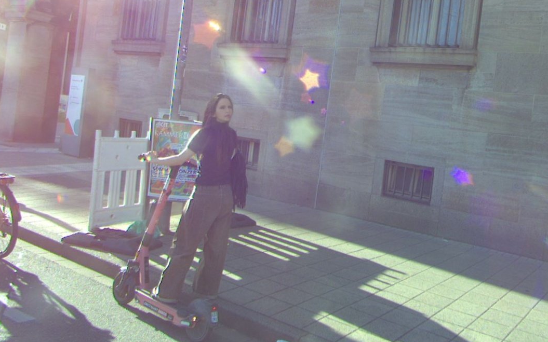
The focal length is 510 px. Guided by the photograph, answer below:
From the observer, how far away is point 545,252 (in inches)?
239

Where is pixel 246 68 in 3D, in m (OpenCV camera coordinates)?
(-0.47, -1.81, 9.49)

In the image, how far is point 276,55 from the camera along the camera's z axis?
8.89 metres

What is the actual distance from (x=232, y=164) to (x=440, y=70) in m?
4.12

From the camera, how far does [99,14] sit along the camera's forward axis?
12536 mm

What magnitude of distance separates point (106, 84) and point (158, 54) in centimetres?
191

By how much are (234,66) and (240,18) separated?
85 cm

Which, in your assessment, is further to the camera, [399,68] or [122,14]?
[122,14]

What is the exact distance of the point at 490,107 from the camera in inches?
258

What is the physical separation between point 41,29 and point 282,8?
8782mm

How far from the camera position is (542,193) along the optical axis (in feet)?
20.0

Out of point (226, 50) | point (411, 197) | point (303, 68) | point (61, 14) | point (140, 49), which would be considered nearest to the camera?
point (411, 197)

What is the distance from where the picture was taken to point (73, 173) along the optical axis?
34.4ft

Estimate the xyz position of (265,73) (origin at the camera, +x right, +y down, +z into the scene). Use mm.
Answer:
(-140, -1675, 9224)

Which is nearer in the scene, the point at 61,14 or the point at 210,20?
the point at 210,20

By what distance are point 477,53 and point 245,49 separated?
4317mm

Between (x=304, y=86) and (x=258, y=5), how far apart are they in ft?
7.06

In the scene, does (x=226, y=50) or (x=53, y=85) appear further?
(x=53, y=85)

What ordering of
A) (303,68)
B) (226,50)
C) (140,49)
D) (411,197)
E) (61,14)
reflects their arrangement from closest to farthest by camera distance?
(411,197) → (303,68) → (226,50) → (140,49) → (61,14)

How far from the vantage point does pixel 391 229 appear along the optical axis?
24.3ft

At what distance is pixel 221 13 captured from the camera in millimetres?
9947

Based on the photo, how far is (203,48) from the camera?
10212 mm

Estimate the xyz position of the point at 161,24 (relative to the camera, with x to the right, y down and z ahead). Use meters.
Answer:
(-2.29, -2.92, 11.00)
